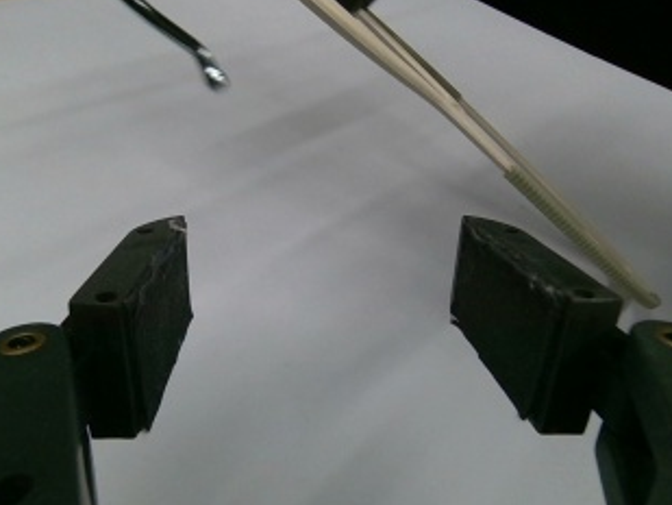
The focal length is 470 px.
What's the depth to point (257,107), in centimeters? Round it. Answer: approx. 31 centimeters
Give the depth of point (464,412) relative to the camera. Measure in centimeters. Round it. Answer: approx. 20 centimeters
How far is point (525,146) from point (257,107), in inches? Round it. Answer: approx. 8 inches
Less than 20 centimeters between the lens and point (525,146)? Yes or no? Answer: no
